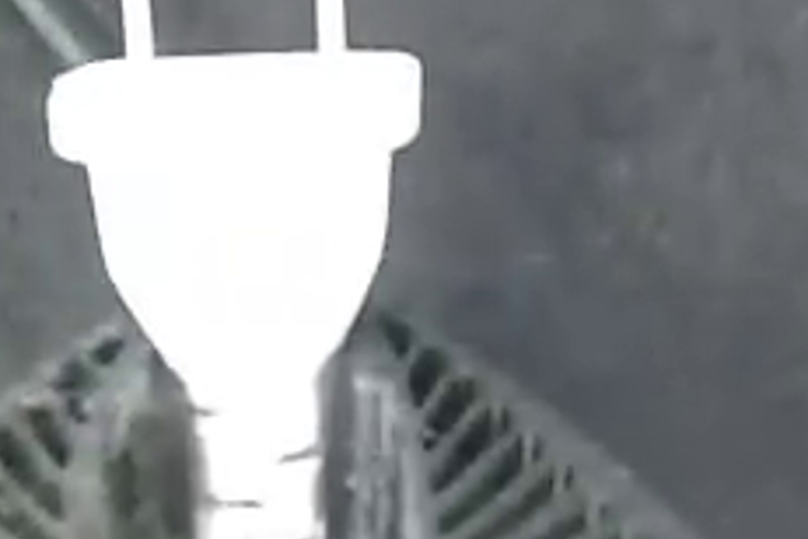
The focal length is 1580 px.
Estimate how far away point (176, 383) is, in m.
0.120
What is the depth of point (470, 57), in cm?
16.1
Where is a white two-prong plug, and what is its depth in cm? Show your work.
Position in the image: (236, 169)
Opposite edges: (93, 178), (384, 241)
Span in pixels = sqrt((384 - 93)**2 + (241 - 178)**2) = 298 px
True span ~ 2.2 cm
Depth = focal length * true span / span in pixels = 1580 * 2.2 / 298 = 11.7 cm
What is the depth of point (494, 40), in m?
0.161
